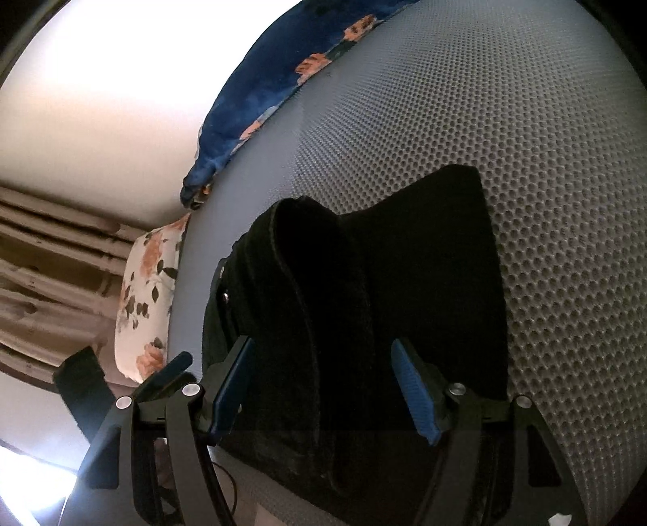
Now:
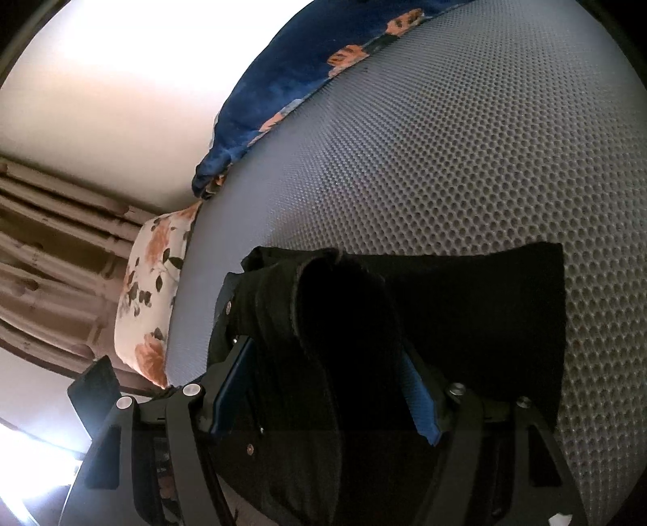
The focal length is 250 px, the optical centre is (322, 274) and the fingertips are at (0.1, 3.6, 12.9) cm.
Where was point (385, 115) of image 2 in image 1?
[347, 117]
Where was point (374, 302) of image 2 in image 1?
[338, 250]
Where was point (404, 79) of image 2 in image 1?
[360, 81]
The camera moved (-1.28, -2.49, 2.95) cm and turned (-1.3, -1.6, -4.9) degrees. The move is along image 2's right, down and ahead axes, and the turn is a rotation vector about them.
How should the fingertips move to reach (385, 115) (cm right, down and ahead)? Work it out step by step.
Match in image 1: (347, 117)
Lens distortion: too large to triangulate
Depth ≈ 18.5 cm
Right of the camera ≈ 5.7 cm
Down from the camera ≈ -14.2 cm
Offset = (right, down, depth) - fingertips = (5.7, -14.2, 18.5) - (0.1, 3.6, 12.9) = (5.6, -17.8, 5.6) cm
Is that point where the fingertips would close? no
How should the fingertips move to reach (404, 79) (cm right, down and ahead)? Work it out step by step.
Match in image 1: (360, 81)
Lens distortion: too large to triangulate
Depth ≈ 17.6 cm
Right of the camera ≈ 7.9 cm
Down from the camera ≈ -18.8 cm
Offset = (right, down, depth) - fingertips = (7.9, -18.8, 17.6) - (0.1, 3.6, 12.9) = (7.8, -22.4, 4.7) cm
Is that point where the fingertips would close? no
